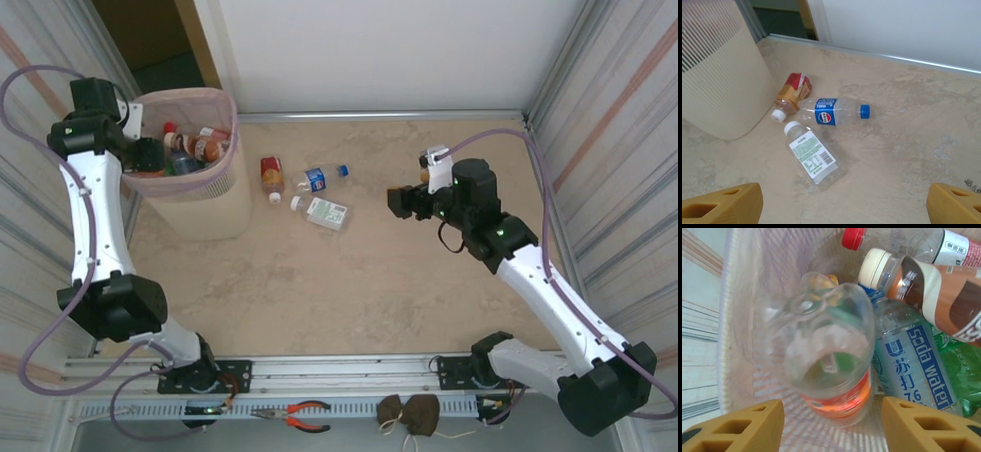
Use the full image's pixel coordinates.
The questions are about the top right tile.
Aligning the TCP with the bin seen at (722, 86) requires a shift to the left.
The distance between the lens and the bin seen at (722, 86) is 38.8 centimeters.
